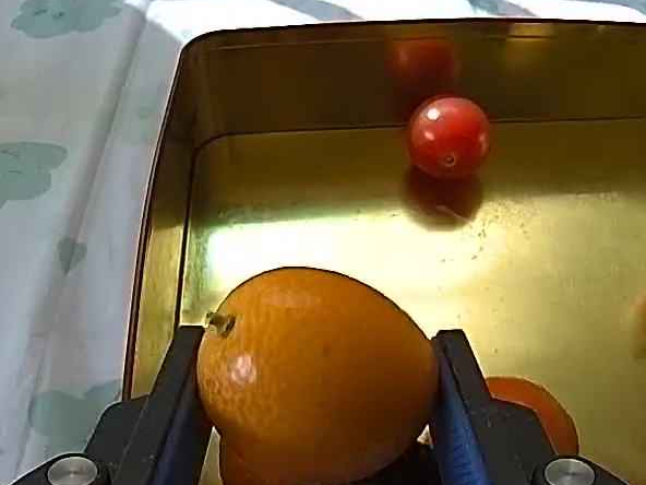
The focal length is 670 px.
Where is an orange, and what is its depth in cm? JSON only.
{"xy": [316, 375], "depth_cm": 9.1}
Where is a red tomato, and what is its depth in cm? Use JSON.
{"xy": [451, 128], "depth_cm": 22.8}
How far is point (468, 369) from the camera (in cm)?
10.0
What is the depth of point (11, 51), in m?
0.316
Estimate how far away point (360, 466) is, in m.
0.094
